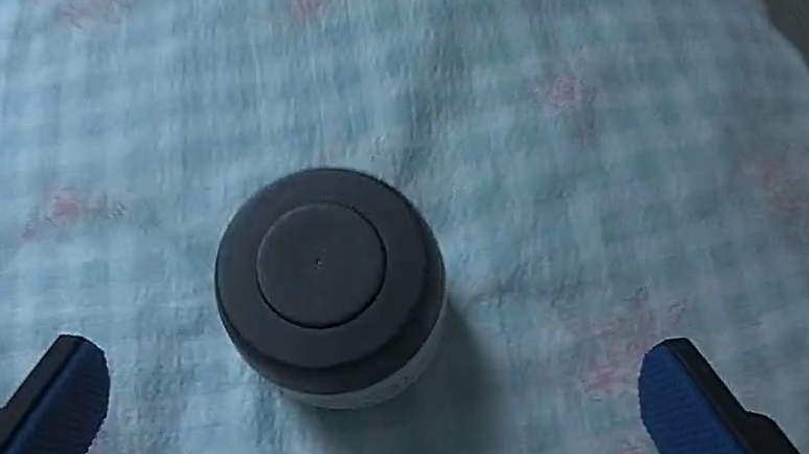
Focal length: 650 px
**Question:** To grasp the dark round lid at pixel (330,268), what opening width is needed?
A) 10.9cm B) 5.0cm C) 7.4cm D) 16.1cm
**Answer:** B)

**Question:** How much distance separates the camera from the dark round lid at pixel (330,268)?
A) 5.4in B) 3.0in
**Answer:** A)

